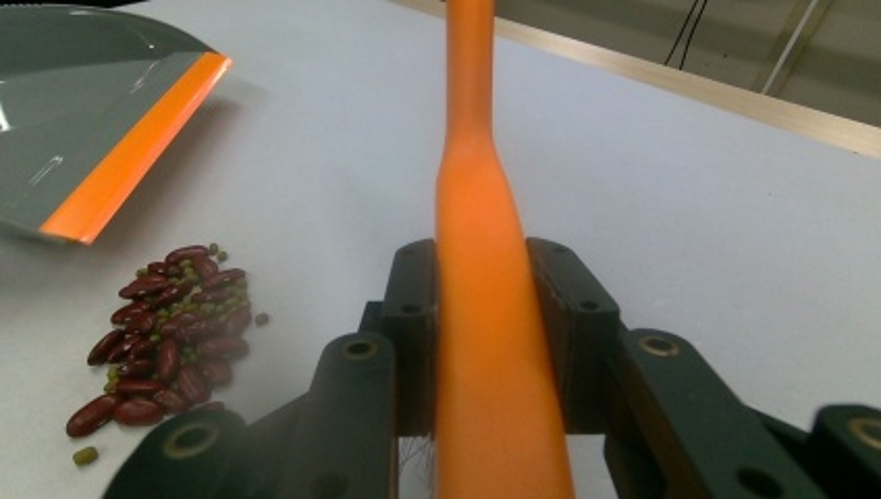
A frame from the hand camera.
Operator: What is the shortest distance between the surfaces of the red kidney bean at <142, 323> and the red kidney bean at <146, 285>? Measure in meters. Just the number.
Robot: 0.01
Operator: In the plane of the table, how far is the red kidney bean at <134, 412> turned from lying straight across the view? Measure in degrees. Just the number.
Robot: 3
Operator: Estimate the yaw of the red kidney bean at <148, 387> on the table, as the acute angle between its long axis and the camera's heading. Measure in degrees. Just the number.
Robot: 85
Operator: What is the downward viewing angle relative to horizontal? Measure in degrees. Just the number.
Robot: 44
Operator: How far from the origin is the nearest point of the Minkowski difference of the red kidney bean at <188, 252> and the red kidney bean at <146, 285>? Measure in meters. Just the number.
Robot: 0.01
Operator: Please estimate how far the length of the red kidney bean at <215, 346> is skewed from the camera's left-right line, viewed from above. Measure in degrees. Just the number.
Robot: 5
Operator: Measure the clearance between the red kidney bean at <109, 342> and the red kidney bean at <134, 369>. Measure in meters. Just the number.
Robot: 0.01
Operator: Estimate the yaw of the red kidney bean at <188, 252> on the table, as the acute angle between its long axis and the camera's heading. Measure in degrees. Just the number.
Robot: 52
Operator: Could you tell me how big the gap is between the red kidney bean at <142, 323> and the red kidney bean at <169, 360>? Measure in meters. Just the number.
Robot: 0.01
